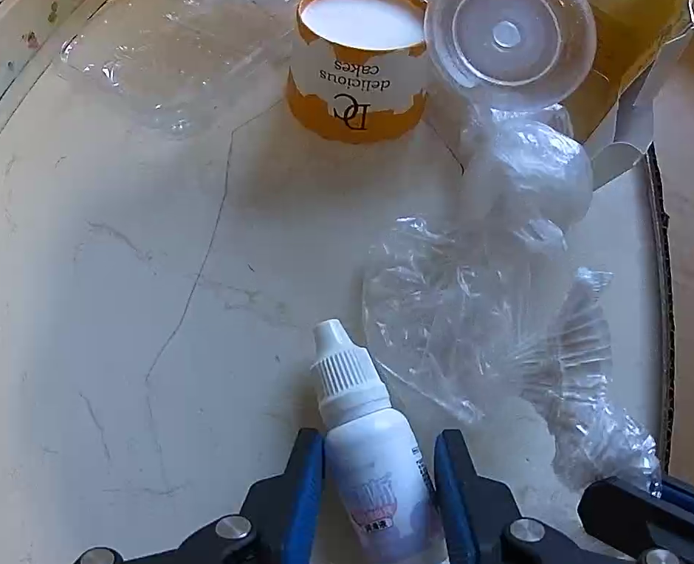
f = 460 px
Need depth of the small white dropper bottle at (x=375, y=458) from the camera. Give it in metres. Leave out the unit. 0.105
What's the depth of the long crumpled plastic bag at (x=486, y=317) in this frame? Give it in metres. Leave out the unit. 0.124
What depth does the camera see the yellow carton at (x=633, y=15) at? Give it in metres. Leave out the unit. 0.162
Given the spot at (x=621, y=60) and the spot at (x=514, y=364), return the one closer to the camera. spot at (x=514, y=364)
From the camera, how far is the pale desk at (x=80, y=347)? Give it in metres. Leave out the unit. 0.134
How far off is the orange cake tub at (x=356, y=59) from whoever took this picture? Give it in metres. Leave out the unit. 0.136
camera to the spot at (x=484, y=392) longer than camera to the spot at (x=48, y=222)? Answer yes or no. No.
Which is more close to camera, the spot at (x=688, y=314) or the spot at (x=683, y=21)? spot at (x=683, y=21)
